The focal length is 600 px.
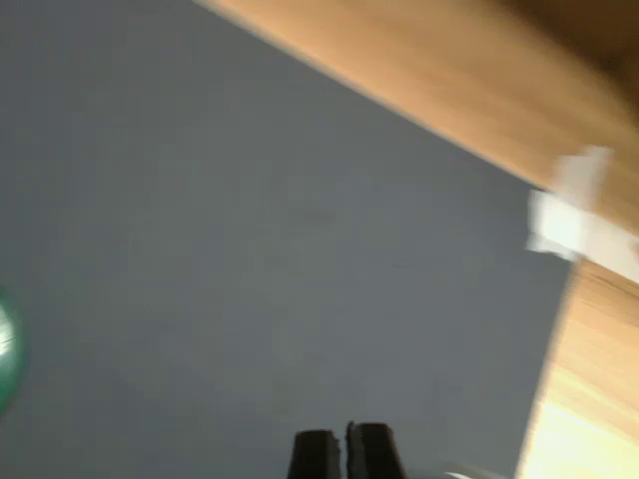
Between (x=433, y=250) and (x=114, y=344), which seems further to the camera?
(x=433, y=250)

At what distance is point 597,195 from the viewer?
1.387ft

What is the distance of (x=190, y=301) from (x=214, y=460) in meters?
0.08

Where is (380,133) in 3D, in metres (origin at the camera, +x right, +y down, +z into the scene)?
(0.039, -0.069, 0.389)

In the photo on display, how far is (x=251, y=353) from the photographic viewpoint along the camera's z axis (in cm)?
32.9

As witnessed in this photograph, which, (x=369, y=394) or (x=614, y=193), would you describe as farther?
(x=614, y=193)

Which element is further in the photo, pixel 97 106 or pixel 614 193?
pixel 614 193

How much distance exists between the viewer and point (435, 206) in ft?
1.26

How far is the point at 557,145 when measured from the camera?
1.396ft

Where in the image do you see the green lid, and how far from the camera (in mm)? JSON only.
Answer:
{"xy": [5, 344], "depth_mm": 297}

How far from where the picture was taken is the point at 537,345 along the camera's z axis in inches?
14.83

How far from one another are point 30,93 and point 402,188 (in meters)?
0.22

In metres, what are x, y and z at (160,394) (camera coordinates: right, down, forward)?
(-0.082, 0.078, 0.311)

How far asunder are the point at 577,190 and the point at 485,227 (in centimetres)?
8.0

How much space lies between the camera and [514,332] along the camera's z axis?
1.230 feet

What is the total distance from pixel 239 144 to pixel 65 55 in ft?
0.36

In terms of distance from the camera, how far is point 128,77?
35.5 centimetres

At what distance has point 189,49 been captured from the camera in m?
0.37
